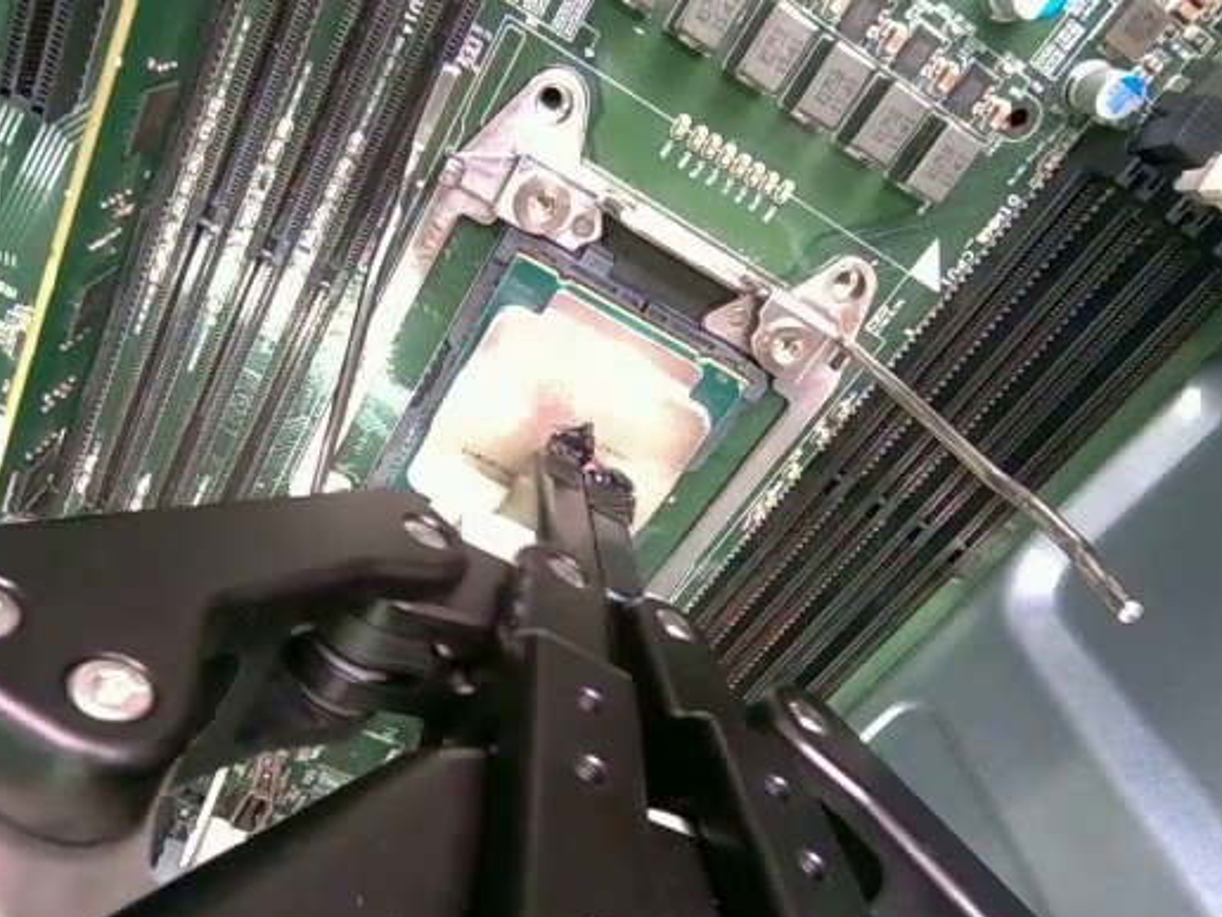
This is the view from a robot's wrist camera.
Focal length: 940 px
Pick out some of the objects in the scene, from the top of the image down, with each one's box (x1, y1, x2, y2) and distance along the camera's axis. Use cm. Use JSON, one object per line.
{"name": "silver capacitor", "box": [1066, 59, 1151, 128], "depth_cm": 13.0}
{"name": "metal CPU socket bracket", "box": [379, 66, 1141, 623], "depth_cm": 14.0}

